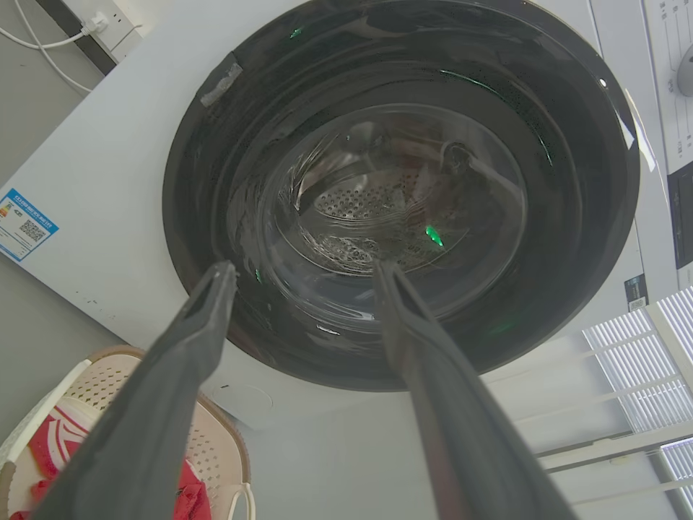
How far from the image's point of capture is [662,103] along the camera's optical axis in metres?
0.36

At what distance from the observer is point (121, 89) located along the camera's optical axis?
0.31 m

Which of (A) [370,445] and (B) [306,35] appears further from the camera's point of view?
(A) [370,445]

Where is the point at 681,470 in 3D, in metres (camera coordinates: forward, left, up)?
(2.221, -2.022, -1.272)

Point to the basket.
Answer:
(92,376)

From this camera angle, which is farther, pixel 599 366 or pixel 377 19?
pixel 599 366

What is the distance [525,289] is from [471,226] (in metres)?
0.10

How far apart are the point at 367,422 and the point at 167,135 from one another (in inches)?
43.75

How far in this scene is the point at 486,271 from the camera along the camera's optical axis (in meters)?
0.46

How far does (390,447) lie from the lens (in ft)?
4.13

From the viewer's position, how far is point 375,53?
287 millimetres

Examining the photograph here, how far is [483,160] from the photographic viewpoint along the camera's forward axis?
0.39 metres

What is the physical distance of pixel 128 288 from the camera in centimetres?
48.0

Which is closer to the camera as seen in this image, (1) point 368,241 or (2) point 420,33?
(2) point 420,33

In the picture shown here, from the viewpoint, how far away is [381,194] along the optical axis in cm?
44.3

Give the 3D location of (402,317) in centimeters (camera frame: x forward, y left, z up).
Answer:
(8.4, -1.3, -1.3)

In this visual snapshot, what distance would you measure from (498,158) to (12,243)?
0.62 metres

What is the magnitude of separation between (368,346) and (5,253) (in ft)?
1.75
